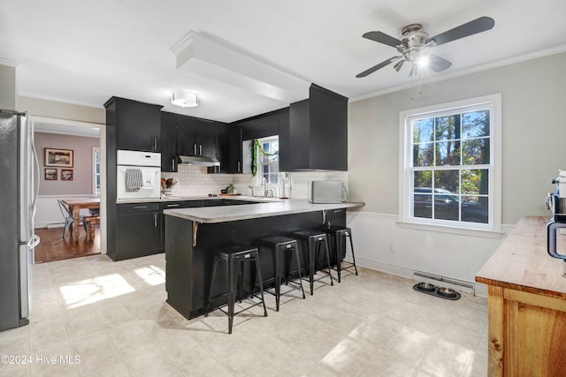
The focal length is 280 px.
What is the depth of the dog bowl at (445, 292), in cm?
304.3
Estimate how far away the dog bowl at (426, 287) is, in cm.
321.1
